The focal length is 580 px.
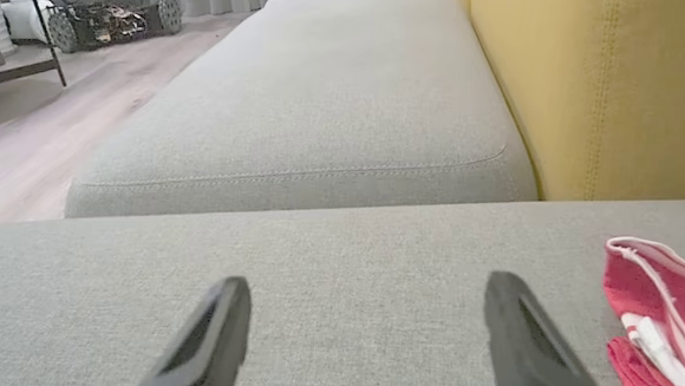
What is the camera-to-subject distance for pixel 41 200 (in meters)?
1.499

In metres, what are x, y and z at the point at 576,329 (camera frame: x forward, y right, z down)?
(0.298, 0.123, 0.072)

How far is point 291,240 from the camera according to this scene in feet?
1.406

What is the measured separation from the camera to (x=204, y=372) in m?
0.084

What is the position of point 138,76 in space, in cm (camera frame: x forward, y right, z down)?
(261.4, -89.0, -50.6)

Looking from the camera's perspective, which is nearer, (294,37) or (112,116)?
(294,37)

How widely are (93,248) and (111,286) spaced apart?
0.080 meters

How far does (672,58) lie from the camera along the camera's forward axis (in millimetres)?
502

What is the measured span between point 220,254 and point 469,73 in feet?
1.850

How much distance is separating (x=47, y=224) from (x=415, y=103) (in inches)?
16.99

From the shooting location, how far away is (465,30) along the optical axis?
1152mm

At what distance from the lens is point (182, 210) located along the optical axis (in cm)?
66.6

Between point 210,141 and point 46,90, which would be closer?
point 210,141

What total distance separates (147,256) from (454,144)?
370mm

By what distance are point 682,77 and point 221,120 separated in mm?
506

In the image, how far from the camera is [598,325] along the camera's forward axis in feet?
0.985

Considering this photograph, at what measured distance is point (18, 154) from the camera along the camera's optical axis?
184.0 cm

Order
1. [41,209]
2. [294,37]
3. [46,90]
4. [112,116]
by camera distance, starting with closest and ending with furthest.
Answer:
[294,37] → [41,209] → [112,116] → [46,90]

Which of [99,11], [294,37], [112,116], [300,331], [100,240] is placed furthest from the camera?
[99,11]

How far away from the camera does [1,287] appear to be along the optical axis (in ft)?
1.348

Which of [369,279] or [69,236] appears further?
[69,236]

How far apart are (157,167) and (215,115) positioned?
0.374 feet

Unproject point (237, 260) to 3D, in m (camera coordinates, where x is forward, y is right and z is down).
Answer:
(0.406, -0.073, 0.047)
